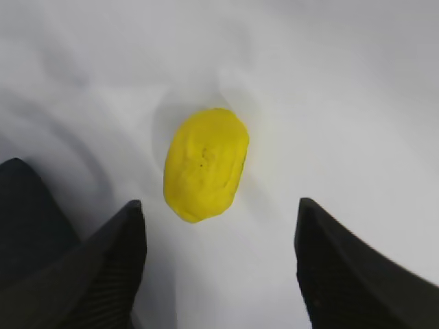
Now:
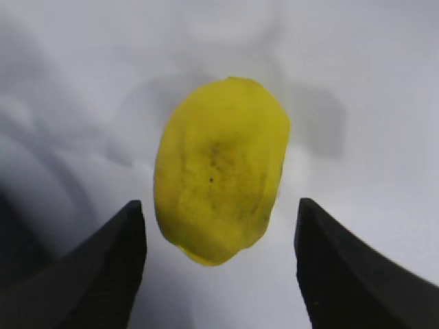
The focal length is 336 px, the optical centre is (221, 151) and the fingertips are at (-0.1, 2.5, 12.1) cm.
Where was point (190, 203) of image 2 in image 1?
[186, 178]
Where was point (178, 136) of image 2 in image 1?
[183, 138]
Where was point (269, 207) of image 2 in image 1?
[234, 186]
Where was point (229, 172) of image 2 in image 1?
[212, 162]
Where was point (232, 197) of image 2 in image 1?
[213, 176]
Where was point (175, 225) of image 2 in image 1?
[176, 192]
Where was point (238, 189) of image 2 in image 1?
[216, 172]
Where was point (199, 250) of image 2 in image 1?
[188, 209]
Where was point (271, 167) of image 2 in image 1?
[236, 161]
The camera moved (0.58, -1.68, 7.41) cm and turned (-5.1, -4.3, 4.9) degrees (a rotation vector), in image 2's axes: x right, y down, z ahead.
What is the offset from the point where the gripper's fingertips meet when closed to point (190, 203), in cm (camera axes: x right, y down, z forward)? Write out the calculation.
Match in image 1: (186, 178)
Lens distortion: small
With the camera's turn undone = (186, 178) rotated by (5.1, 4.3, -4.9) degrees = (213, 150)
Shift in y = 150 - 203 = -53 px
Pixels from centre = 150 - 151 = -1 px
Depth = (focal length * move down - pixels from centre * move ahead) / shift = (336 * (-1.68) - (-1) * 7.41) / (-53) = (-564.48 - (-7.41)) / (-53) = -557.07 / (-53) = 10.5 cm
Right of the camera = (x - centre x) * depth / focal length = (190 - 221) * 10.5 / 336 = -1.0 cm
Down from the camera = (y - centre y) * depth / focal length = (203 - 151) * 10.5 / 336 = 1.6 cm
Offset = (right, down, depth) - fingertips = (-1.0, 1.6, 10.5) - (-0.1, 2.5, 12.1) = (-0.9, -0.9, -1.6) cm
Between the fingers? maybe
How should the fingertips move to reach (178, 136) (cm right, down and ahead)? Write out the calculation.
Match in image 1: (183, 138)
Lens distortion: small
With the camera's turn undone = (183, 138) rotated by (5.1, 4.3, -4.9) degrees = (206, 110)
Shift in x = 206 - 178 = 28 px
Pixels from centre = 206 - 221 = -15 px
Depth = (focal length * move right - pixels from centre * move ahead) / shift = (336 * 0.58 - (-15) * 7.41) / 28 = (194.88 - (-111.15)) / 28 = 306.03 / 28 = 10.9 cm
Right of the camera = (x - centre x) * depth / focal length = (178 - 221) * 10.9 / 336 = -1.4 cm
Down from the camera = (y - centre y) * depth / focal length = (136 - 151) * 10.9 / 336 = -0.5 cm
Offset = (right, down, depth) - fingertips = (-1.4, -0.5, 10.9) - (-0.1, 2.5, 12.1) = (-1.3, -3.0, -1.2) cm
Between the fingers? no
